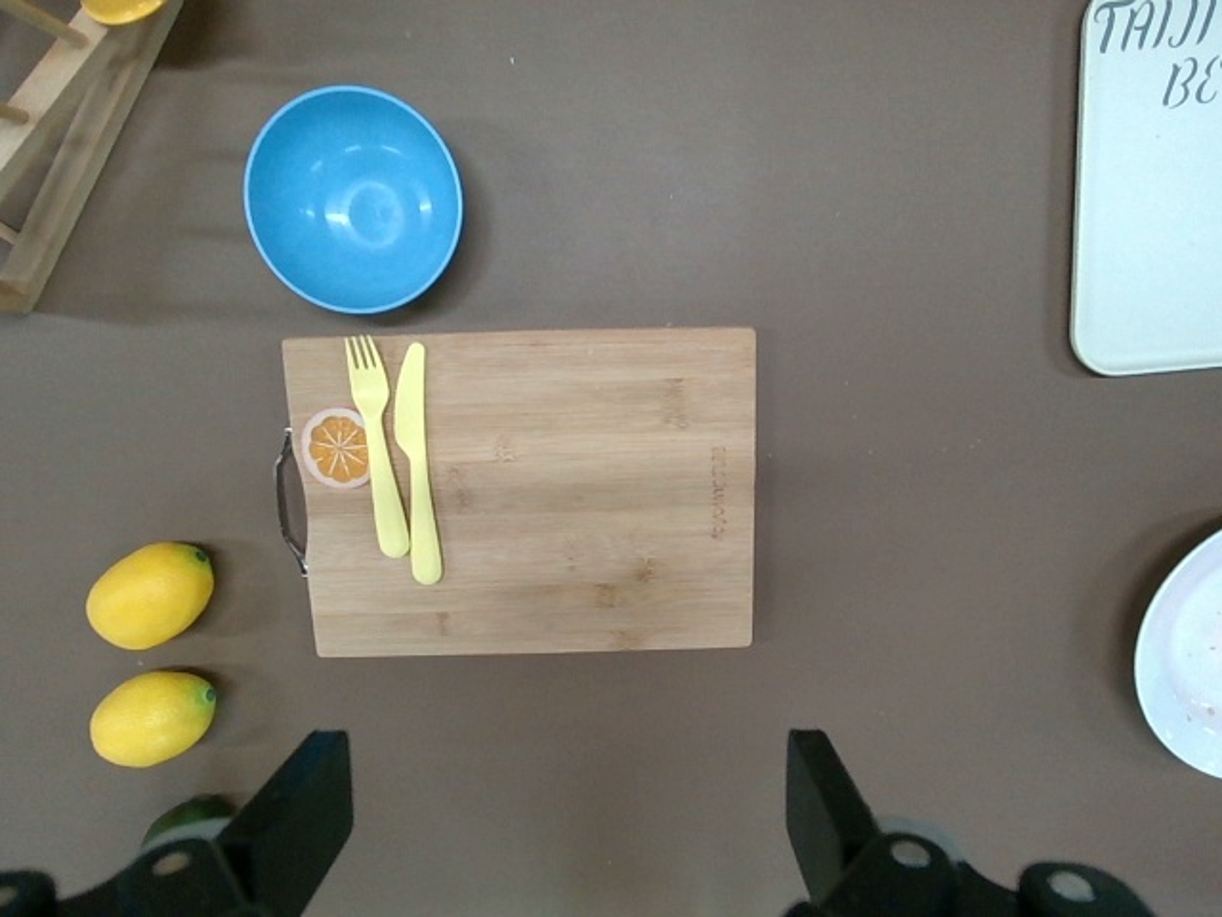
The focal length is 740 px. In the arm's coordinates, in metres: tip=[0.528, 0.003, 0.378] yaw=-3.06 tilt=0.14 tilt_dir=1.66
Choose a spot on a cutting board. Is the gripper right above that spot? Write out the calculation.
Cutting board: at (592, 453)
Going straight down, the gripper lands at: (601, 437)
Offset right in the image: about -0.007 m
Offset up in the image: about -0.011 m
Image right, in the arm's axes = (cos(yaw), sin(yaw)) = (cos(-3.06), sin(-3.06)) = (-0.997, -0.082)
Image up, in the arm's axes = (-sin(yaw), cos(yaw)) = (0.082, -0.997)
Move = offset right * image right + offset up * image up = -0.007 * (-0.997, -0.082) + (-0.011) * (0.082, -0.997) = (0.006, 0.012) m
Target = tip + move = (0.528, 0.003) + (0.006, 0.012) = (0.534, 0.015) m
Length of the move = sqrt(0.006^2 + 0.012^2) = 0.013 m
Lined up (within 0.02 m)? 0.013 < 0.02, so yes
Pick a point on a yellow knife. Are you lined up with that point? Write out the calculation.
Yellow knife: at (409, 392)
Going straight down, the gripper lands at: (601, 437)
Offset right in the image: about -0.133 m
Offset up in the image: about 0.034 m
Image right, in the arm's axes = (cos(yaw), sin(yaw)) = (cos(-3.06), sin(-3.06)) = (-0.997, -0.082)
Image up, in the arm's axes = (-sin(yaw), cos(yaw)) = (0.082, -0.997)
Move = offset right * image right + offset up * image up = -0.133 * (-0.997, -0.082) + 0.034 * (0.082, -0.997) = (0.135, -0.023) m
Target = tip + move = (0.528, 0.003) + (0.135, -0.023) = (0.663, -0.020) m
Length of the move = sqrt(0.135^2 + (-0.023)^2) = 0.137 m
Lined up (within 0.02 m)? 0.137 >= 0.02, so no
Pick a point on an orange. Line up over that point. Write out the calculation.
Orange: at (333, 438)
Going straight down, the gripper lands at: (601, 437)
Offset right in the image: about -0.188 m
Offset up in the image: about 0.003 m
Image right, in the arm's axes = (cos(yaw), sin(yaw)) = (cos(-3.06), sin(-3.06)) = (-0.997, -0.082)
Image up, in the arm's axes = (-sin(yaw), cos(yaw)) = (0.082, -0.997)
Move = offset right * image right + offset up * image up = -0.188 * (-0.997, -0.082) + 0.003 * (0.082, -0.997) = (0.188, 0.012) m
Target = tip + move = (0.528, 0.003) + (0.188, 0.012) = (0.716, 0.015) m
Length of the move = sqrt(0.188^2 + 0.012^2) = 0.188 m
Lined up before the move (within 0.02 m)? 0.188 >= 0.02, so no
